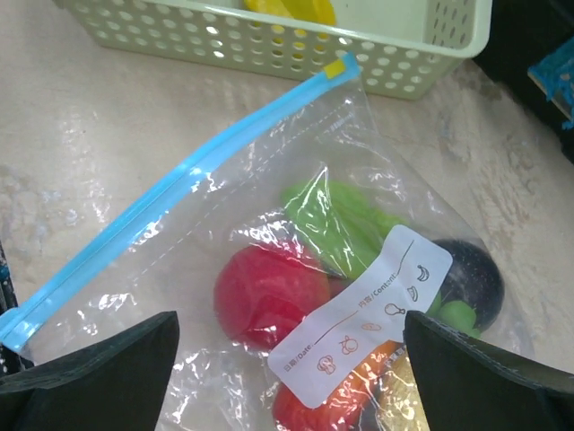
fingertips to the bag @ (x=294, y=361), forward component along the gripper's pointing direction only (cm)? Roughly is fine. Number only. 2
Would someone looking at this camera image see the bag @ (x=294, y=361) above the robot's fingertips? no
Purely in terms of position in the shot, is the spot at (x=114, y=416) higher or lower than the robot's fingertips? lower
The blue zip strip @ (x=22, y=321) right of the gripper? no
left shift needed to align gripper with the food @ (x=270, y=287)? yes
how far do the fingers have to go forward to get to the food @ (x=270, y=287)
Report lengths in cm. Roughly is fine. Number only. 6
